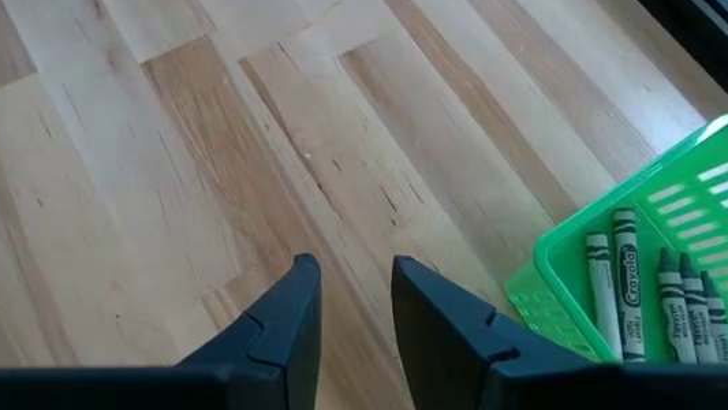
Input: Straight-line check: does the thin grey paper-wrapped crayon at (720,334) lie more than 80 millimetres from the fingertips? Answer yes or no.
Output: Yes.
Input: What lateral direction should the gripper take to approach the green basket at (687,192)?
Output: right
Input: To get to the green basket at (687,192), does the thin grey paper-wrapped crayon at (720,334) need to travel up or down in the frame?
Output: up
